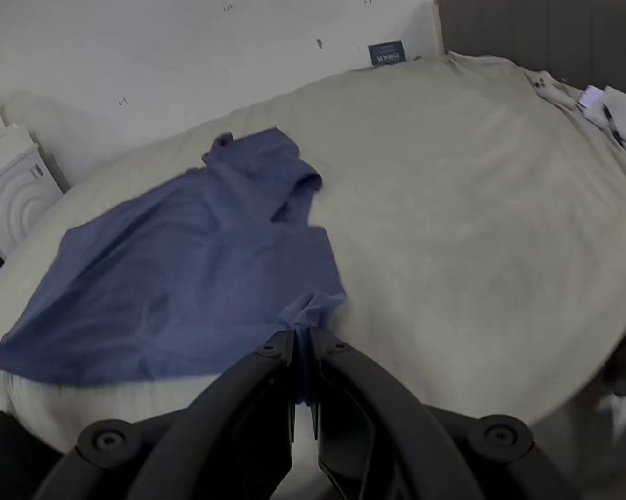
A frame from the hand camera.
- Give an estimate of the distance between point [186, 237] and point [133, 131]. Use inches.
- 45.5in
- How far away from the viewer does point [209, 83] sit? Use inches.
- 38.4in
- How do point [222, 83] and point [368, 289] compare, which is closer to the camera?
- point [368, 289]
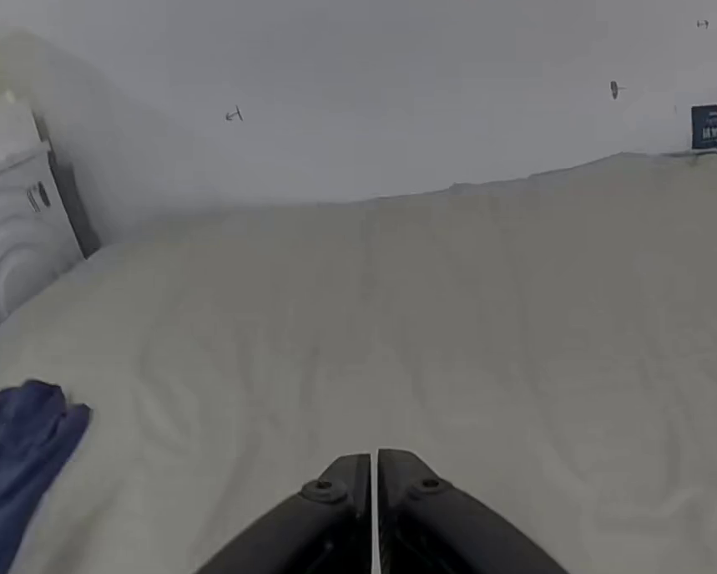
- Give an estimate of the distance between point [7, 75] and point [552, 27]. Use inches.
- 66.5in
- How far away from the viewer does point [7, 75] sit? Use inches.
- 48.2in
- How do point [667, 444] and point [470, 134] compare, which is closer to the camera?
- point [667, 444]
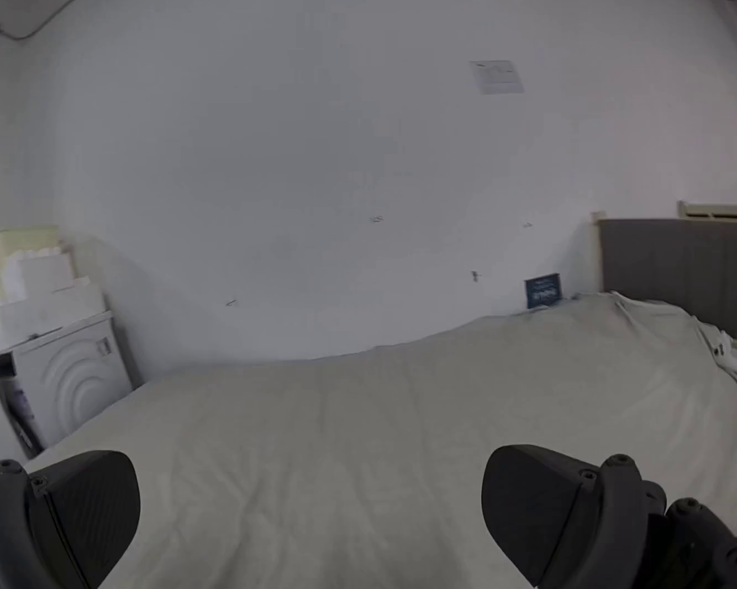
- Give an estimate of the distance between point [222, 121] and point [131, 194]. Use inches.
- 21.6in
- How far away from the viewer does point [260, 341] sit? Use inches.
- 48.6in
